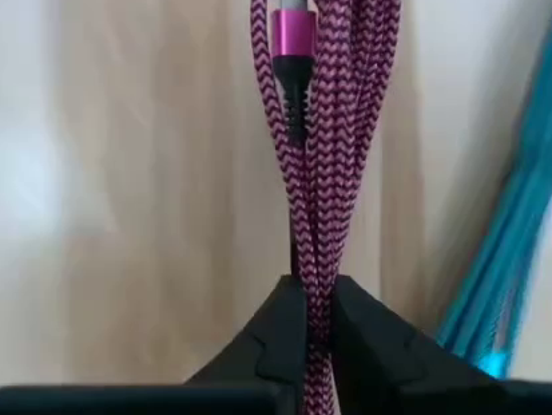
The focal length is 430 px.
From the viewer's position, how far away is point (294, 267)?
10.1 centimetres

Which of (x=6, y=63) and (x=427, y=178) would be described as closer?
(x=6, y=63)

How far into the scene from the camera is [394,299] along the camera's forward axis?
5.22 inches

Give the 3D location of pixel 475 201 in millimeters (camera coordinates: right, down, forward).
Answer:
(62, -2, 135)

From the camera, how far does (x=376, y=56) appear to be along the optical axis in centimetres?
10.1

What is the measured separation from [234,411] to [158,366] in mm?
97

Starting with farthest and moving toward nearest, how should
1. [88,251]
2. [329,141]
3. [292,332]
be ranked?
[88,251], [329,141], [292,332]

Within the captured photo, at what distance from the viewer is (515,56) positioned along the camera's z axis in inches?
5.29

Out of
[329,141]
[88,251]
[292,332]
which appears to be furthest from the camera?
[88,251]

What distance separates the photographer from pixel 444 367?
0.062m

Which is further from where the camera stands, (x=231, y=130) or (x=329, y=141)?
(x=231, y=130)

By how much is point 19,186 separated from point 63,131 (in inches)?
0.72

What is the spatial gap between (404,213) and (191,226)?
0.063 meters

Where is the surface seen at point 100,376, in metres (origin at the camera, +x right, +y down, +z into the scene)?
(-0.049, 0.047, 0.119)

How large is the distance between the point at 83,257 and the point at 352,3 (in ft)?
0.305

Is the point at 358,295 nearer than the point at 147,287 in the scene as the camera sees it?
Yes

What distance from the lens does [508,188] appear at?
132 millimetres

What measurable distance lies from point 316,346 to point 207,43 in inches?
3.28

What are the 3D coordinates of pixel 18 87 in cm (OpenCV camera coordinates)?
(-6.6, -3.1, 11.2)

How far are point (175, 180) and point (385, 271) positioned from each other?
6.8cm

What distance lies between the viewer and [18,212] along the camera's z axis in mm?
113

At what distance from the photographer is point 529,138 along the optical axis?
132mm

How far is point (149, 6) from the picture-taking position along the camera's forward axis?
0.116 metres
